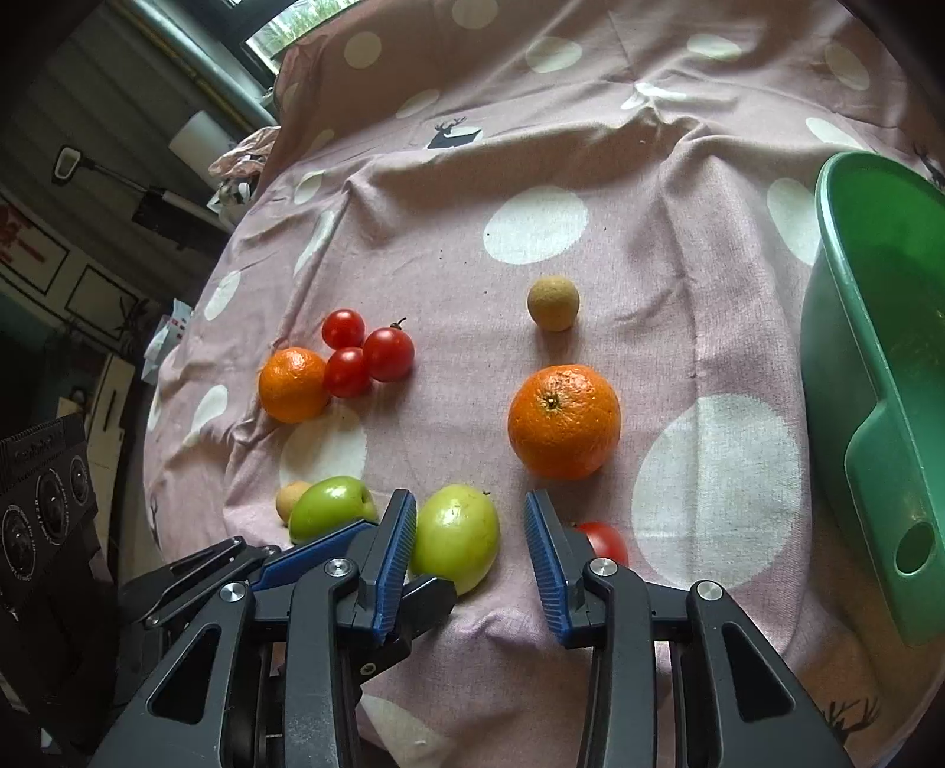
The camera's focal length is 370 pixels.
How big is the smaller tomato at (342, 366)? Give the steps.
Actual size ≈ 2.9 cm
Endpoints: (338, 349), (350, 397)
Apparent size = √((350 - 338)² + (397 - 349)²) = 49 px
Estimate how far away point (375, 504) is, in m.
0.177
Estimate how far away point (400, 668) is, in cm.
10.9
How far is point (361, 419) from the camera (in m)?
0.204
